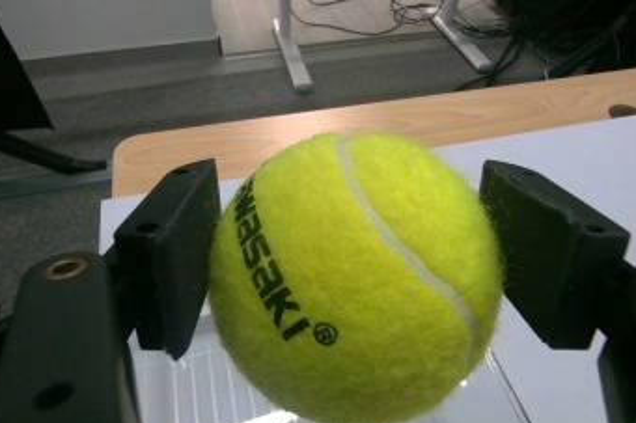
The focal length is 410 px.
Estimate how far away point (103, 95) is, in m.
1.439
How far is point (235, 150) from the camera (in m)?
0.387
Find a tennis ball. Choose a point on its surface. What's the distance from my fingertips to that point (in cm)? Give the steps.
Where the fingertips would meet: at (340, 206), depth ~ 10.8 cm
Tennis ball: at (357, 265), depth ~ 7.8 cm
Forward = object depth - fingertip depth = 7.8 - 10.8 = -3.0 cm
Right of the fingertips ~ 0.2 cm
Down from the fingertips ~ 1.3 cm
Straight-line distance = sqrt(forward**2 + right**2 + down**2) = sqrt((-3.0)**2 + 0.2**2 + 1.3**2) = 3.3 cm
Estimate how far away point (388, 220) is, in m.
0.080
